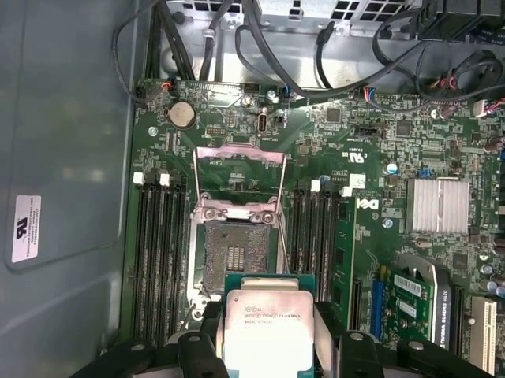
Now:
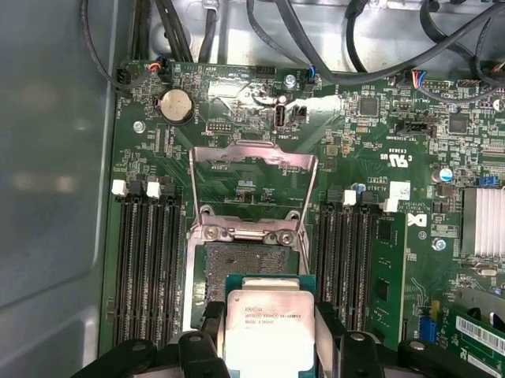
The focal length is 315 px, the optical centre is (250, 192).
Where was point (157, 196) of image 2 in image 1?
[167, 185]
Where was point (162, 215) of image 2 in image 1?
[171, 200]
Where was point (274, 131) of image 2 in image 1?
[259, 135]
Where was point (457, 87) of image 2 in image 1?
[402, 100]
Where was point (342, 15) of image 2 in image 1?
[314, 41]
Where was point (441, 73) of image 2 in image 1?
[393, 88]
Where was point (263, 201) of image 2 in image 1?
[250, 190]
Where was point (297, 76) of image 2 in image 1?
[276, 91]
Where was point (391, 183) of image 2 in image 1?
[351, 175]
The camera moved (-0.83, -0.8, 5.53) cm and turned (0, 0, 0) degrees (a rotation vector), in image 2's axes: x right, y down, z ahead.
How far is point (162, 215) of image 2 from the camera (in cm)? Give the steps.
Match in image 1: (171, 200)
Lens distortion: small
Corrected for the turn = (171, 200) rotated by (0, 0, 0) degrees = (171, 200)
Parallax in y = 200 - 215 = -15 px
Pixels from centre = 200 - 192 = 8 px
Depth = (focal length * move down - pixels from centre * move ahead) / parallax = (315 * (-0.8) - 8 * 5.53) / (-15) = (-252 - 44.24) / (-15) = -296.24 / (-15) = 19.7 cm
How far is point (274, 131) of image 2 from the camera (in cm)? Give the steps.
Match in image 1: (259, 135)
Lens distortion: small
Corrected for the turn = (259, 135) rotated by (0, 0, 0) degrees = (259, 135)
Parallax in x = 259 - 274 = -15 px
Pixels from centre = 259 - 250 = 9 px
Depth = (focal length * move right - pixels from centre * move ahead) / parallax = (315 * (-0.83) - 9 * 5.53) / (-15) = (-261.45 - 49.77) / (-15) = -311.22 / (-15) = 20.7 cm
